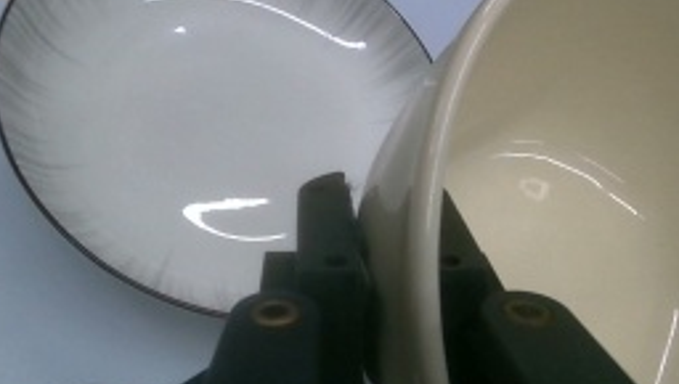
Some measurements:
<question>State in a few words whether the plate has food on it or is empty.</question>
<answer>It is empty</answer>
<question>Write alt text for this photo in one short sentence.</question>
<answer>A robotic gripper holds the rim of a cream bowl beside a plate on a pale surface.</answer>
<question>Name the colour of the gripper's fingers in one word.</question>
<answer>Black</answer>
<question>Depth to the grey-rimmed plate at pixel 189,94, please. Use centimeters.</question>
<answer>23.0</answer>
